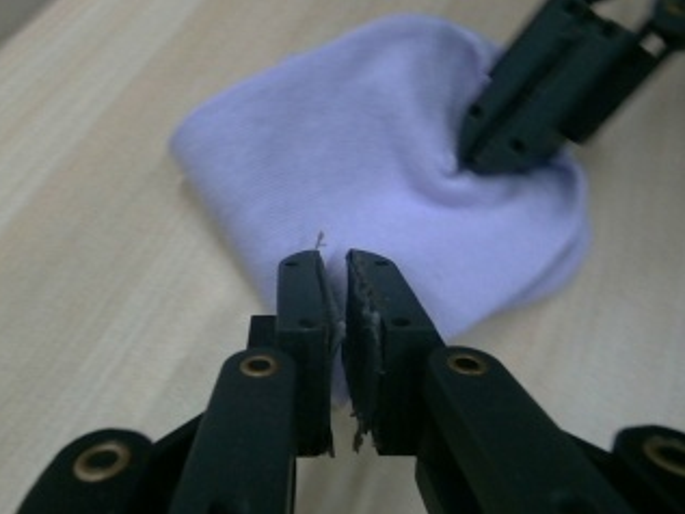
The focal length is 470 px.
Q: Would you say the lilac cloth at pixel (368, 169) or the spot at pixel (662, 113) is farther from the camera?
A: The spot at pixel (662, 113).
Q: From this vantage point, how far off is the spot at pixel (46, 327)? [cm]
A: 11.4 cm.
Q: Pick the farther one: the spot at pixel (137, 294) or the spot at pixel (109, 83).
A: The spot at pixel (109, 83).
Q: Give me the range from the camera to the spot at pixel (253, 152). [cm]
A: 10.9 cm.
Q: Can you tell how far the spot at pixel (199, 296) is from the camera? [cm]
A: 12.1 cm.
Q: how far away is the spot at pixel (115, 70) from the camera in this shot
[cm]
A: 15.1 cm.
